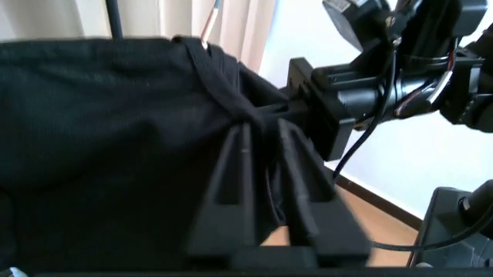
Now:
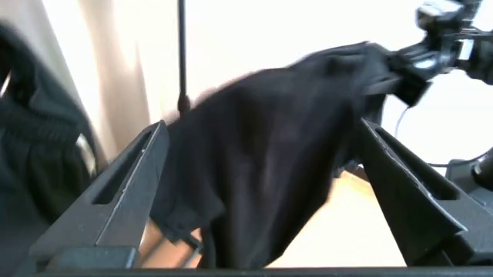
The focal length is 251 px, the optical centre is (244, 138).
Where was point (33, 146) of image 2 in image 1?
out of view
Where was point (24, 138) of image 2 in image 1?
out of view
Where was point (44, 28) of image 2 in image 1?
out of view
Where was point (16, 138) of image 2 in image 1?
out of view
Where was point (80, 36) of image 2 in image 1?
out of view
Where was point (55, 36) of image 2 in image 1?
out of view
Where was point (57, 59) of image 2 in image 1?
out of view
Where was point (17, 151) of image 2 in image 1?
out of view
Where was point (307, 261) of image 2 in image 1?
out of view
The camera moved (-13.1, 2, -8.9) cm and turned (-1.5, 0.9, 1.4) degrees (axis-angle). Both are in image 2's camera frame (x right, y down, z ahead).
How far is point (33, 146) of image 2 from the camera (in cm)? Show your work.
Match in image 1: out of view, so can't triangulate
Depth by eye ≈ 30.4 cm
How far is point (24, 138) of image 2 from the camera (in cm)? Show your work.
Match in image 1: out of view, so can't triangulate
Depth by eye ≈ 29.4 cm
